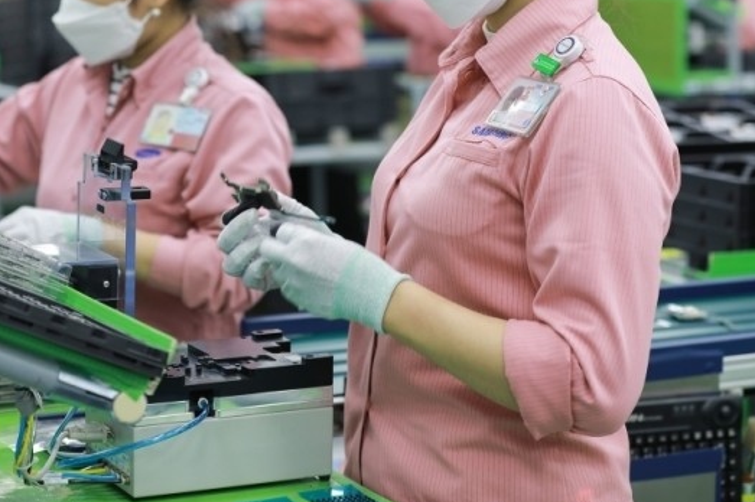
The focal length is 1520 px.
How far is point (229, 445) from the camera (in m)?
1.917
